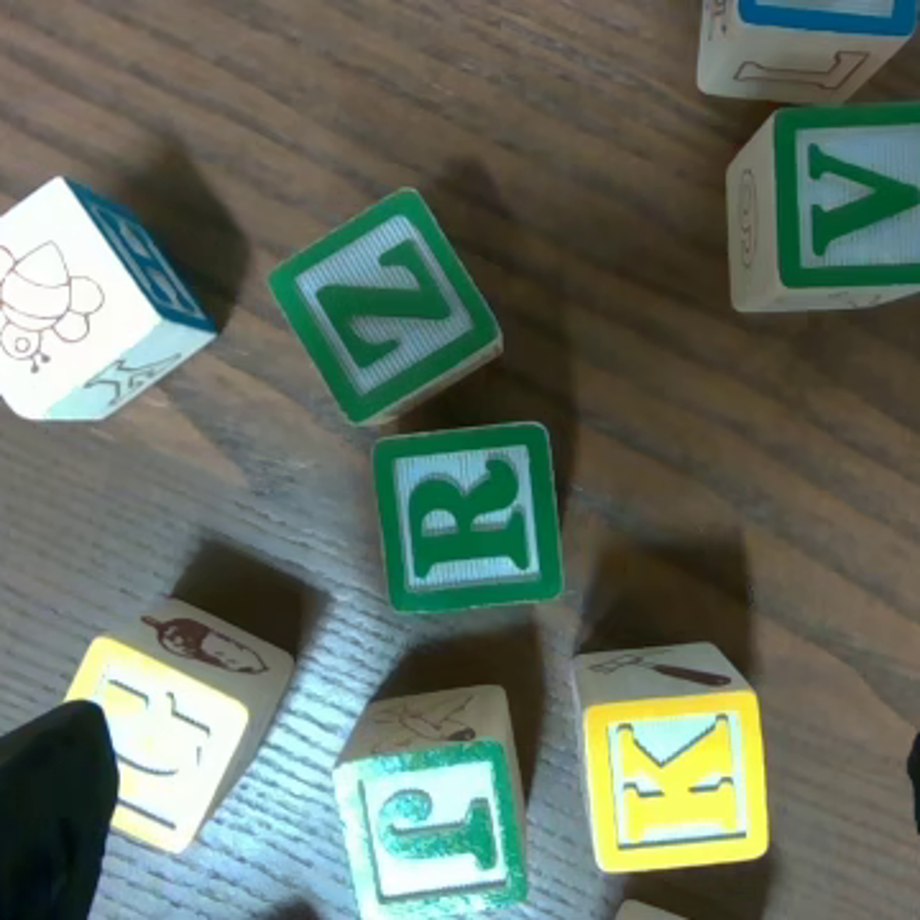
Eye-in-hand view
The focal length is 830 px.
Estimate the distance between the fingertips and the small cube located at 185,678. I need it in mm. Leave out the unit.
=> 71
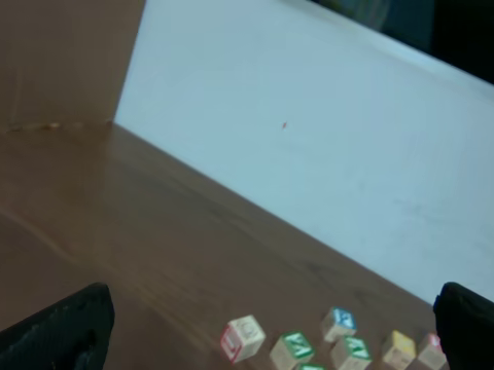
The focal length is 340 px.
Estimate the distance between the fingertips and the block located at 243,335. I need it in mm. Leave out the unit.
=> 264
